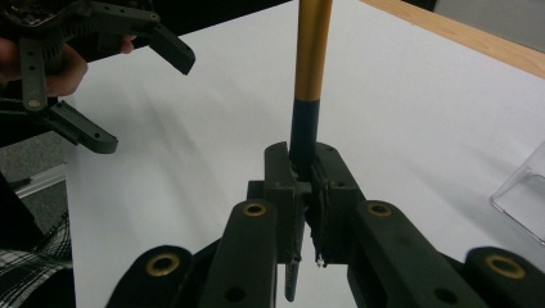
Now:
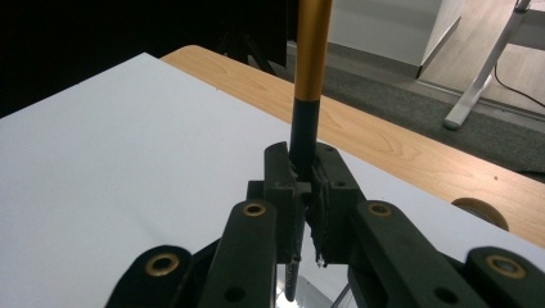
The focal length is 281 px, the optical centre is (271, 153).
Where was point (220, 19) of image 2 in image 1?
out of view
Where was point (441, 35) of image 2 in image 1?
out of view
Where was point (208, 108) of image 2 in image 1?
[407, 38]
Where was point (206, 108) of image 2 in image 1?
[405, 37]
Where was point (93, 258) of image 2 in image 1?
[329, 125]
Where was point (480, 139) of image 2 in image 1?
out of view
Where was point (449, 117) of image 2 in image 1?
out of view
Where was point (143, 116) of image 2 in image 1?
[345, 35]
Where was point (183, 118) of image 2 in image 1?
[384, 42]
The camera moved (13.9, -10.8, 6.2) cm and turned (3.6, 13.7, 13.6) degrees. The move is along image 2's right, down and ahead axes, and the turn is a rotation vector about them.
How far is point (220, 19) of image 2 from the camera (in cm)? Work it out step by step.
Match in image 1: out of view, so can't triangulate
Estimated depth ≈ 128.3 cm
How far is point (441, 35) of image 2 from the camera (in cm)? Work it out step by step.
Match in image 1: out of view, so can't triangulate
Estimated depth ≈ 156.0 cm
